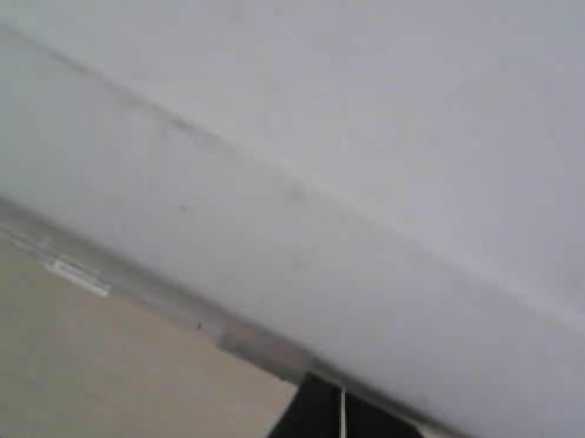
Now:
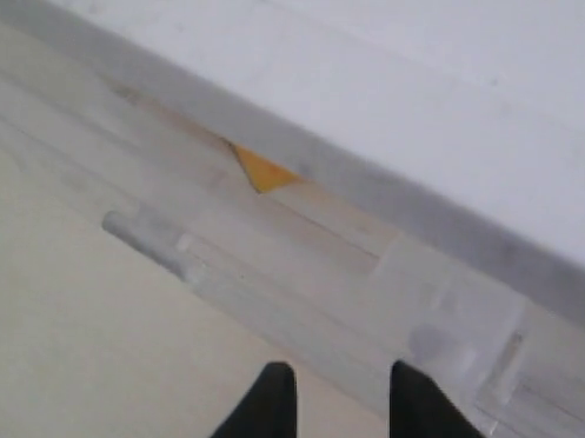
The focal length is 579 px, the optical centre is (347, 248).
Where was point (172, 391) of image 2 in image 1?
out of view
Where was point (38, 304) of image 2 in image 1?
out of view
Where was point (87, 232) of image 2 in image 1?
out of view
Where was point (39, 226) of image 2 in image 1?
out of view
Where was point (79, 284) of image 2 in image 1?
out of view
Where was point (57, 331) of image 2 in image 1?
out of view
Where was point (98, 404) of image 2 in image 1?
out of view
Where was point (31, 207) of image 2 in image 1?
out of view
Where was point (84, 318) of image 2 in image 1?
out of view
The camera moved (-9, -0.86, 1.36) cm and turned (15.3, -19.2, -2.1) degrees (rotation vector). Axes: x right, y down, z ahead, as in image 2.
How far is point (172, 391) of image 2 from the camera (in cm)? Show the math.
Same point in image 1: out of view, so can't triangulate
Depth by eye ≈ 31.1 cm
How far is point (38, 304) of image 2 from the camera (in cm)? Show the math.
Same point in image 1: out of view, so can't triangulate
Depth by eye ≈ 34.4 cm
